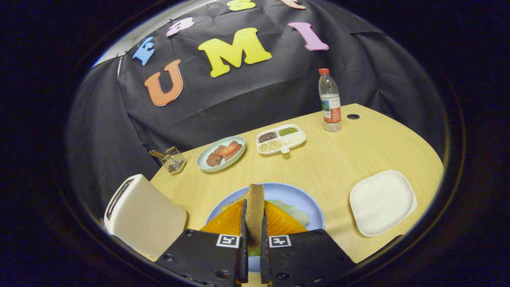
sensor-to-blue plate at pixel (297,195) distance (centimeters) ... 21.1
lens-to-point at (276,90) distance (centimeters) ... 63.3
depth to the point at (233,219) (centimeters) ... 9.6
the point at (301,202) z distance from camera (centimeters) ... 19.5
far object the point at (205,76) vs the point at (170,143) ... point at (170,143)
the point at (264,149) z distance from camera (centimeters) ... 39.7
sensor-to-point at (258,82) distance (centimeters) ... 60.9
